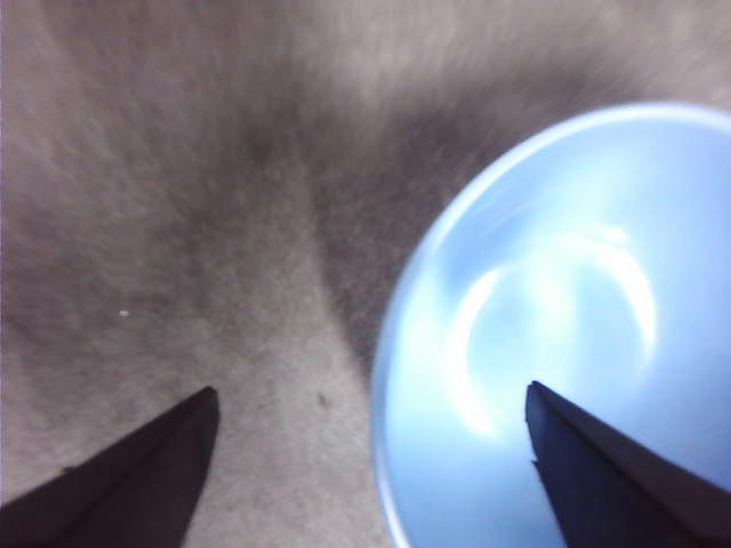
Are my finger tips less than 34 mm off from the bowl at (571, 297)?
nope

